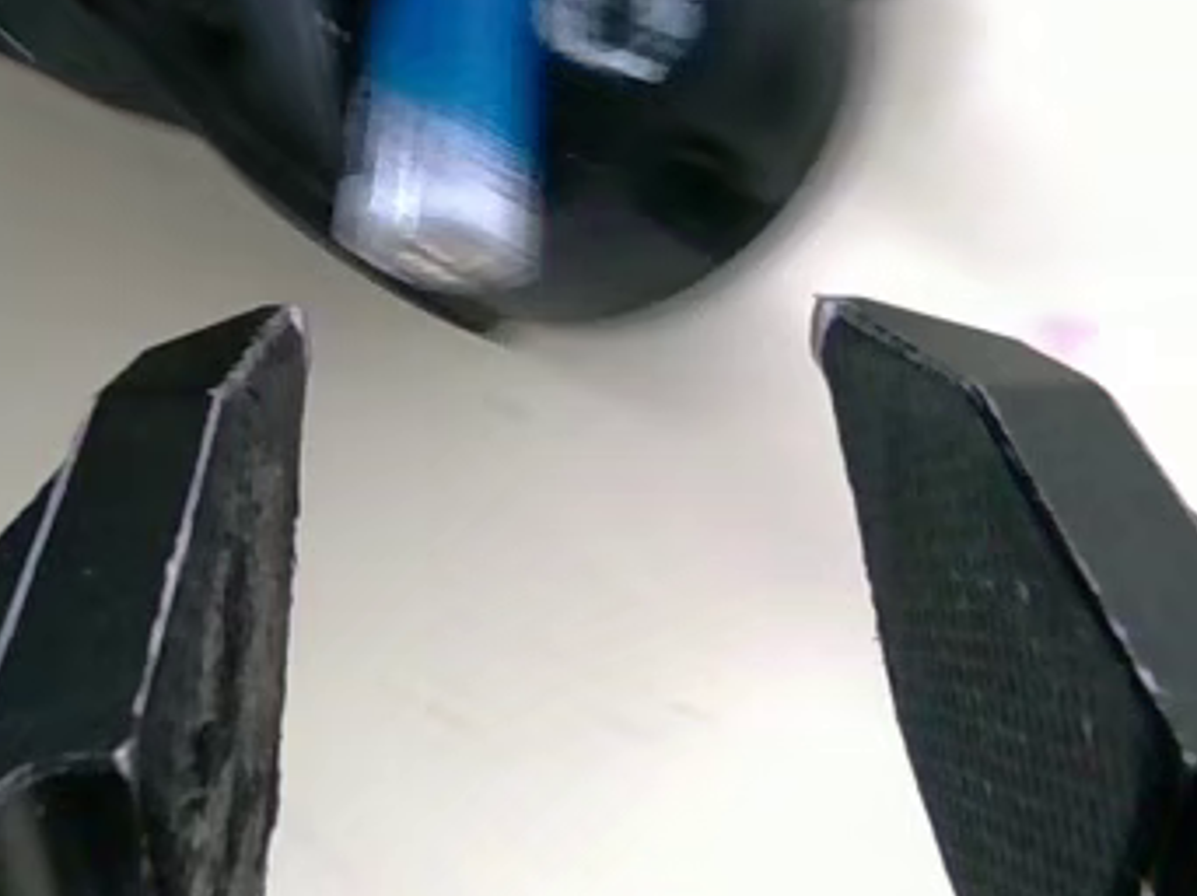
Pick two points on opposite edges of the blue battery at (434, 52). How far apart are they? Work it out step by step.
True size ≈ 1.5 cm
Edges: (365, 52), (540, 52)
Size in pixels = 540 - 365 = 175 px
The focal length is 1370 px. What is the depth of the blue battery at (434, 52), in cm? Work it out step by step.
Distance = focal length × true size / size in pixels = 1370 × 1.5 / 175 = 11.7 cm
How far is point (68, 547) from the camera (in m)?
0.07
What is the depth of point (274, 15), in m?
0.12
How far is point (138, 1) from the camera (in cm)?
13.1
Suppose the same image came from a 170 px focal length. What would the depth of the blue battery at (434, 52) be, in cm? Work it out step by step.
Distance = focal length × true size / size in pixels = 170 × 1.5 / 175 = 1.5 cm
